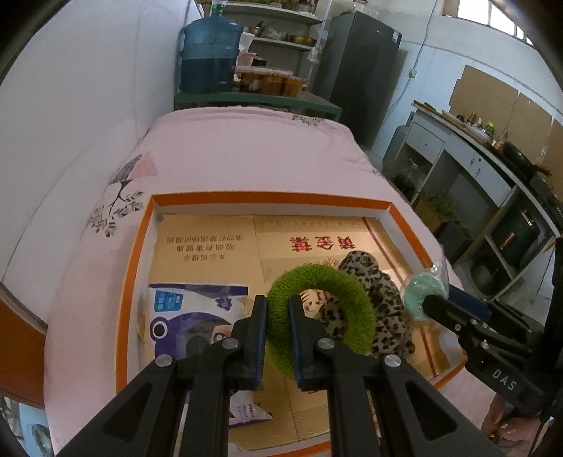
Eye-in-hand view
Operator: Which of these two is further from the camera: point column 156, row 255, the crumpled leopard-print cloth @ column 377, row 299? Return JSON.
Robot: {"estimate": "point column 156, row 255"}
Operator: So how far is the crumpled leopard-print cloth @ column 377, row 299 from point column 440, row 107 (cm)? Return JSON.
Robot: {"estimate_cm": 209.4}
Operator: Length of the straight line joining point column 156, row 255 and the shallow orange-rimmed box @ column 139, row 246 (cm)? Return JSON.
Robot: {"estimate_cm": 2.6}
Operator: Is point column 327, row 364 located more distant from the camera compared to the shallow orange-rimmed box @ column 139, row 246? Return JSON.
Robot: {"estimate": false}
Operator: Compute the depth of point column 194, row 305 in camera coordinates. In cm, please. Return JSON.
Robot: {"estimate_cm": 13.7}
Operator: What is the distance between the camera and point column 440, row 107 (cm)? Return JSON.
Robot: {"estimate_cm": 119.3}
Operator: closer to camera: point column 417, row 360 or point column 298, row 311? Return JSON.
Robot: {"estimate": "point column 298, row 311"}
